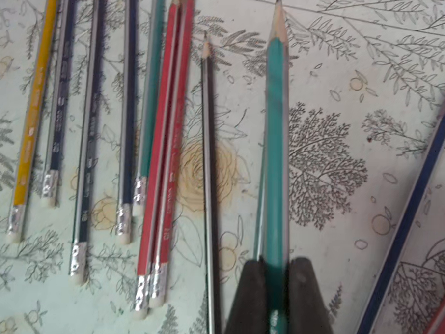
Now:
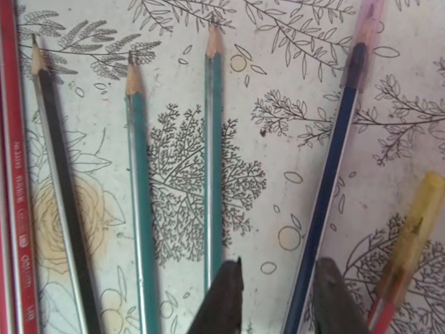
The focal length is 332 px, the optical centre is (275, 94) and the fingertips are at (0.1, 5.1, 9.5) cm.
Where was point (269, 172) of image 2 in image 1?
[370, 170]
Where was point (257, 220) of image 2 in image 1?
[356, 205]
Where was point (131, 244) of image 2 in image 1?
[253, 200]
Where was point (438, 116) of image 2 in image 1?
out of view
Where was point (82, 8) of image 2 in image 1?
[243, 21]
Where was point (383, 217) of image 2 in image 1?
out of view
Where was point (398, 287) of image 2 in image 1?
out of view
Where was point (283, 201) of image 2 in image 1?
[379, 195]
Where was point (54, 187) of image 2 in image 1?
[203, 143]
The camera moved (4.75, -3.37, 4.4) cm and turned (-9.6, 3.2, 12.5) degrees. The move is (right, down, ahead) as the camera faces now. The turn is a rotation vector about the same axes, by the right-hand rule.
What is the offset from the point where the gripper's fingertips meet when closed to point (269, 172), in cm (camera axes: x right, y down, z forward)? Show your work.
Same point in image 1: (370, 170)
Lens distortion: small
Without the rotation = (370, 170) rotated by (9.6, -3.2, -12.5) degrees = (356, 93)
Parallax in x = 356 − 269 = 87 px
Pixels from centre = 356 − 275 = 81 px
Depth = (focal length × move right − pixels from centre × move ahead) / parallax = (332 × 4.75 − 81 × 4.4) / 87 = (1577 − 356.4) / 87 = 1220.6 / 87 = 14.0 cm
Right of the camera ≈ -0.3 cm
Down from the camera ≈ 3.1 cm
From the fingertips = (right, down, depth) − fingertips = (-0.3, 3.1, 14.0) − (0.1, 5.1, 9.5) = (-0.4, -2.0, 4.5) cm
Between the fingers? no
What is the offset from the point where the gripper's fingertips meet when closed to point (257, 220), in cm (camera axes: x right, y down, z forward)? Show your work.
Same point in image 1: (356, 205)
Lens distortion: small
Without the rotation = (356, 205) rotated by (9.6, -3.2, -12.5) degrees = (349, 128)
Parallax in x = 349 − 257 = 92 px
Pixels from centre = 349 − 275 = 74 px
Depth = (focal length × move right − pixels from centre × move ahead) / parallax = (332 × 4.75 − 74 × 4.4) / 92 = (1577 − 325.6) / 92 = 1251.4 / 92 = 13.6 cm
Right of the camera ≈ -0.8 cm
Down from the camera ≈ 4.8 cm
From the fingertips = (right, down, depth) − fingertips = (-0.8, 4.8, 13.6) − (0.1, 5.1, 9.5) = (-0.9, -0.3, 4.1) cm
Between the fingers? no
